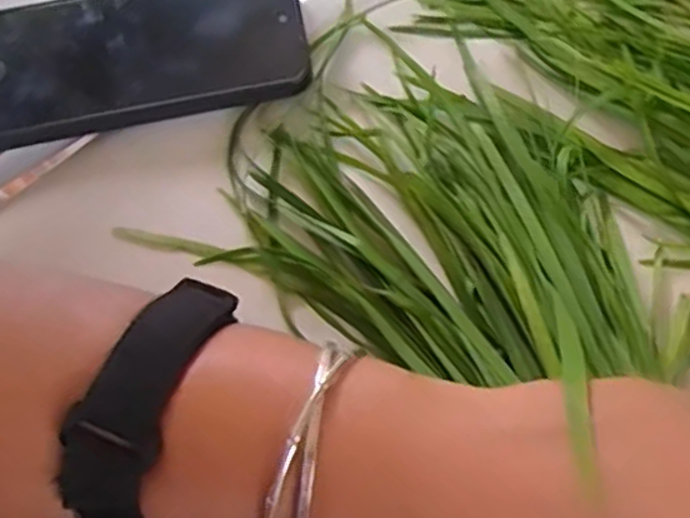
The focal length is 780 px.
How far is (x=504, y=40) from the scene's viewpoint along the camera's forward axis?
374 millimetres

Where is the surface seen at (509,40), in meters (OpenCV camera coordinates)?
(0.080, -0.106, 0.373)

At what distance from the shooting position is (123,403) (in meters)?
0.233

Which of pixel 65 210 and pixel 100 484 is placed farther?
pixel 65 210

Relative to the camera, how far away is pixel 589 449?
214mm

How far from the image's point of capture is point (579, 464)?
21.2 centimetres

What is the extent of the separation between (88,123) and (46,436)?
0.171 m

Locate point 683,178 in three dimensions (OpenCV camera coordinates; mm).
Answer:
(143, -34, 323)

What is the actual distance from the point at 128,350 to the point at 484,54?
22.5 cm

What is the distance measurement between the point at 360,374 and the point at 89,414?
7.8cm

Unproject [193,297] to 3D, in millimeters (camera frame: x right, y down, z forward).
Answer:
(-49, 12, 256)

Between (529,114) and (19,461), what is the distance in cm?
24.0

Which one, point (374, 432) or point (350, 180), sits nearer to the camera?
point (374, 432)

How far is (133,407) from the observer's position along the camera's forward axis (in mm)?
233

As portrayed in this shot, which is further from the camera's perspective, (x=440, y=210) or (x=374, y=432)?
(x=440, y=210)

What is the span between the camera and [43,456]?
0.758ft

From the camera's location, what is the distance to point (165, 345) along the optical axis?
0.241m

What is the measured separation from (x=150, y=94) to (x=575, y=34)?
0.660 ft

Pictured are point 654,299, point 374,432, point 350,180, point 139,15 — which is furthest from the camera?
point 139,15

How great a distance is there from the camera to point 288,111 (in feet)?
1.176

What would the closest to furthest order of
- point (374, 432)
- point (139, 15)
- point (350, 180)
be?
point (374, 432)
point (350, 180)
point (139, 15)

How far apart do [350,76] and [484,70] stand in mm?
64

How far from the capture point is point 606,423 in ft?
0.716
